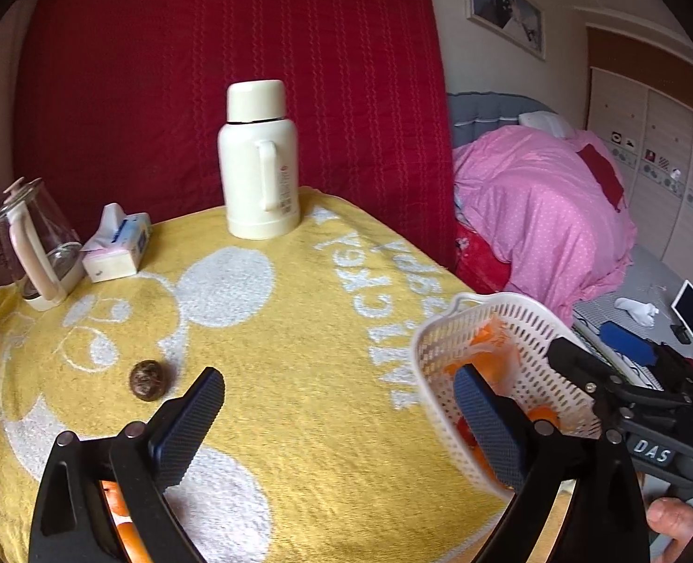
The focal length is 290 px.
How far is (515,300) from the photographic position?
0.808ft

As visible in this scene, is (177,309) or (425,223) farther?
(425,223)

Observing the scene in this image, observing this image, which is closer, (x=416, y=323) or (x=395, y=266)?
(x=416, y=323)

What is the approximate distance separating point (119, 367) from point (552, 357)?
37.6 cm

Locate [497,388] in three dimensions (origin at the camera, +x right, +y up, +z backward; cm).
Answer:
(12.4, -8.7, -20.0)

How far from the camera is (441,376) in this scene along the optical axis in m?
0.247

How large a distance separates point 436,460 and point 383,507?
5.7cm

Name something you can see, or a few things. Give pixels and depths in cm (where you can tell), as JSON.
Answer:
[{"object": "dark wrinkled round fruit", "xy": [149, 380], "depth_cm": 20.4}, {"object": "tissue pack", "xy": [117, 245], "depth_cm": 32.4}, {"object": "glass kettle", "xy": [42, 250]}]

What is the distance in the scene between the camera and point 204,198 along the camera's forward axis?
0.812 m

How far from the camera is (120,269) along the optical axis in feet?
1.092

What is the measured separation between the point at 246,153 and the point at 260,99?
0.081 metres

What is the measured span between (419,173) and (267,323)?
3.264 ft

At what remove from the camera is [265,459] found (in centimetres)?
18.5

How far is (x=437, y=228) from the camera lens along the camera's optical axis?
3.969 ft

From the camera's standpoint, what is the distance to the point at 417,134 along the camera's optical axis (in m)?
1.028

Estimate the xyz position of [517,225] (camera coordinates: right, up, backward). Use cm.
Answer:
(68.1, 22.4, -98.4)

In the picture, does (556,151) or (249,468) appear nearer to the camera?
(249,468)

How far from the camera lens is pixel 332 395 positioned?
0.781 feet
